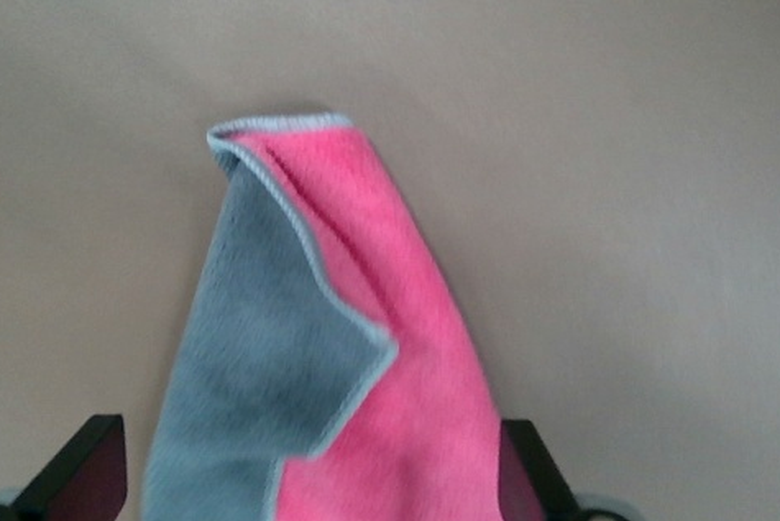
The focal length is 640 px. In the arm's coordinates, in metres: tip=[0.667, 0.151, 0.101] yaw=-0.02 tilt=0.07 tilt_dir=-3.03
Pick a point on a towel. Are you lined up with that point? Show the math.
Towel: at (325, 377)
Going straight down, the gripper lands at: (345, 327)
Gap right in the image ≈ -0.008 m
Gap up in the image ≈ -0.021 m
Image right, in the arm's axes = (cos(yaw), sin(yaw)) = (cos(-0.02), sin(-0.02)) = (1.000, -0.020)
Image up, in the arm's axes = (-sin(yaw), cos(yaw)) = (0.020, 1.000)
Move = gap right × image right + gap up × image up = -0.008 × (1.000, -0.020) + (-0.021) × (0.020, 1.000) = (-0.008, -0.021) m
New position = tip + move = (0.667, 0.151) + (-0.008, -0.021) = (0.659, 0.130) m
Length of the move = √((-0.008)² + (-0.021)²) = 0.022 m
Lined up (within 0.02 m)? 0.022 ≥ 0.02, so no
